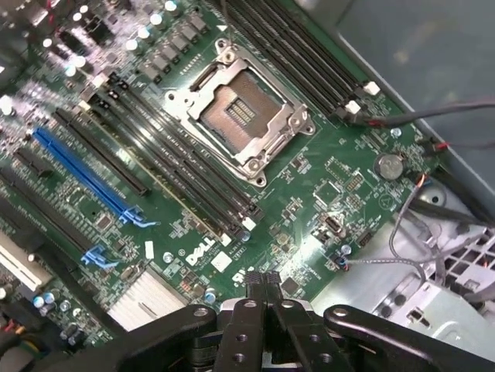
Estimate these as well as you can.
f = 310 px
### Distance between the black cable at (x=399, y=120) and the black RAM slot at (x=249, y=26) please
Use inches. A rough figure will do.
5

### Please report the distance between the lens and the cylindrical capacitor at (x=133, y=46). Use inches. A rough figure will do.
9

